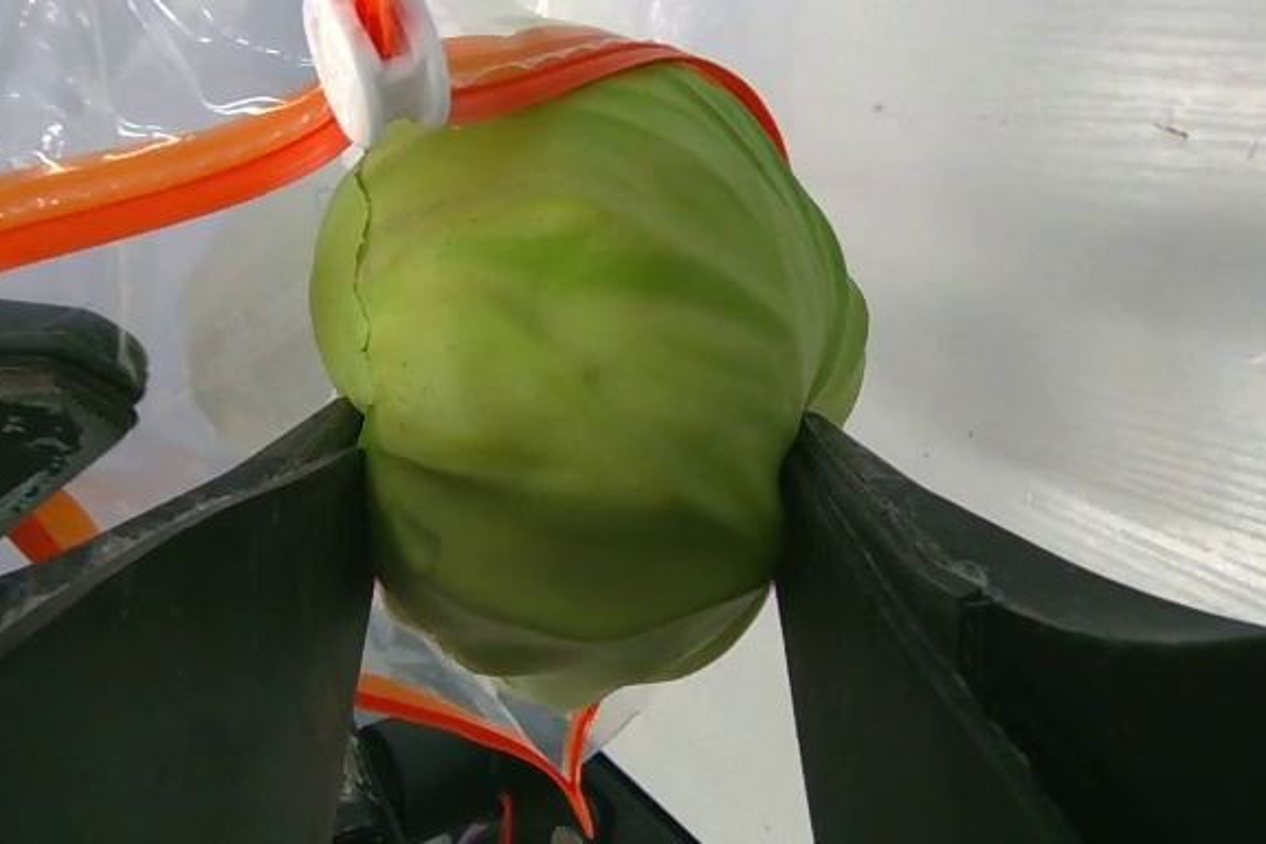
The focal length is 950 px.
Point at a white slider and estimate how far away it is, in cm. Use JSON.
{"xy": [383, 91], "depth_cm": 12.0}
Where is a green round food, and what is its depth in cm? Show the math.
Pixel: (590, 306)
Endpoints: (534, 108), (682, 673)
Span in the image = √((682 - 534)² + (673 - 108)²) = 584 px
Physical span ≈ 7.4 cm
Distance = focal length × physical span / span in the image = 950 × 7.4 / 584 = 12.0 cm
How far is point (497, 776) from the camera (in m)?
0.479
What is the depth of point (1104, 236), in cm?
25.5
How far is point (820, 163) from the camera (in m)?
0.327
